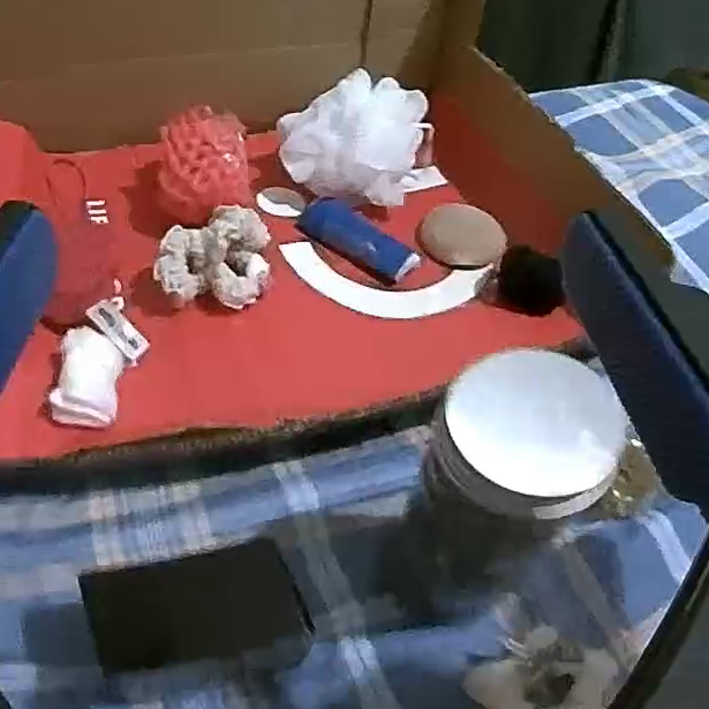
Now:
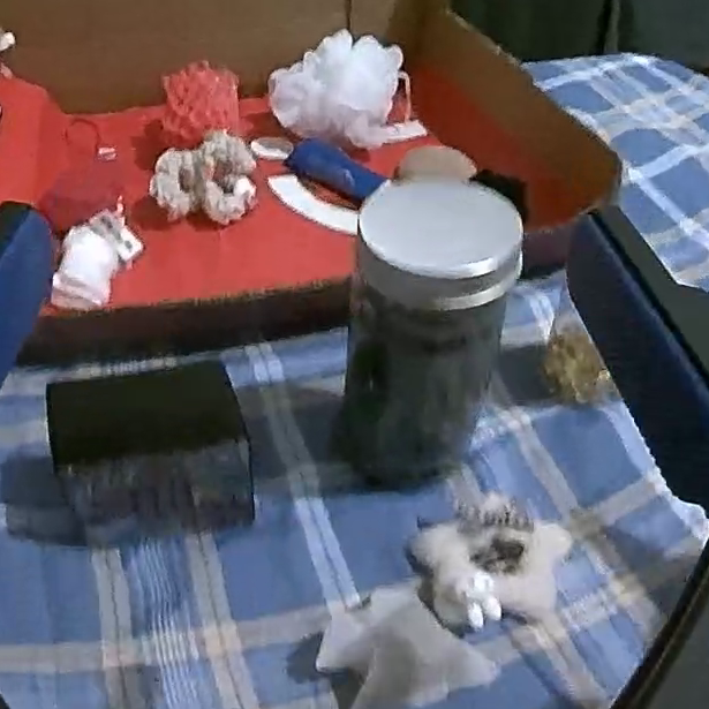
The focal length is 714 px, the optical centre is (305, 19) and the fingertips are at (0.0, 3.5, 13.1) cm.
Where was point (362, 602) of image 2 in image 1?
out of view
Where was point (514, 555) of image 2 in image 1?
[565, 687]
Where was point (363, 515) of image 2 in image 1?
[412, 653]
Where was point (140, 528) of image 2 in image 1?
[180, 678]
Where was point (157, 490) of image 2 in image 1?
[197, 643]
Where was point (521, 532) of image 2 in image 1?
[571, 664]
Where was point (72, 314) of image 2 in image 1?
[77, 433]
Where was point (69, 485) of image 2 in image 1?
[103, 641]
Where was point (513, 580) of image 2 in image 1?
out of view
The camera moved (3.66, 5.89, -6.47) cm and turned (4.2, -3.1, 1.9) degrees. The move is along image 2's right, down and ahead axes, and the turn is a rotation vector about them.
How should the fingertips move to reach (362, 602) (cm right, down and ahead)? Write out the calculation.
In image 1: out of view, so can't triangulate
Depth by eye ≈ 19.4 cm
Right of the camera ≈ 2.1 cm
Down from the camera ≈ 21.2 cm
Offset = (right, down, depth) - fingertips = (2.1, 21.2, 19.4) - (0.0, 3.5, 13.1) = (2.1, 17.7, 6.3) cm
Is that point where the fingertips would close? no
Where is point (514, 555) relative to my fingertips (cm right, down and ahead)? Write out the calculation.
In image 1: (565, 687)
Lens distortion: too large to triangulate
Depth by eye ≈ 20.5 cm
Right of the camera ≈ 7.9 cm
Down from the camera ≈ 20.3 cm
Offset = (right, down, depth) - fingertips = (7.9, 20.3, 20.5) - (0.0, 3.5, 13.1) = (7.9, 16.8, 7.4) cm
Is that point where the fingertips would close? no
